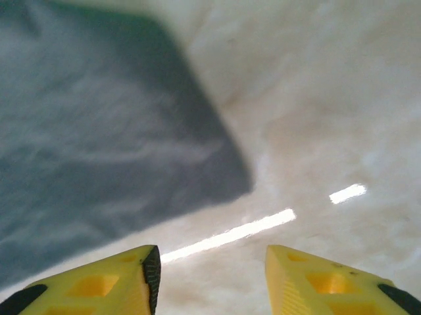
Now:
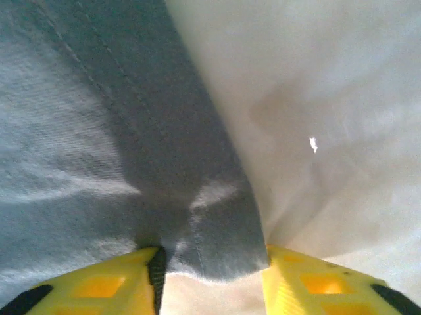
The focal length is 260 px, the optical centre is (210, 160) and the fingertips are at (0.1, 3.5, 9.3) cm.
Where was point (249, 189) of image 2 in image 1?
[229, 141]
